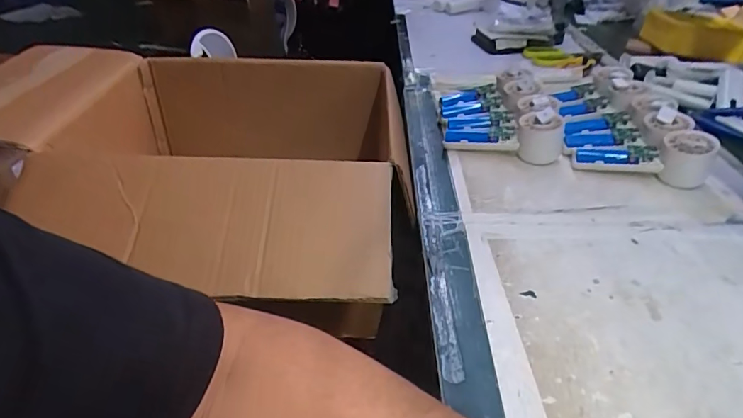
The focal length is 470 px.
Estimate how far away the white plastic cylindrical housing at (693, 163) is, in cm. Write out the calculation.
Edge pixels: (661, 148), (720, 148)
Physical size ≈ 7.3 cm
Size in the image = 720 - 661 = 59 px
Distance from the camera = focal length × physical size / size in the image = 470 × 7.3 / 59 = 58.2 cm
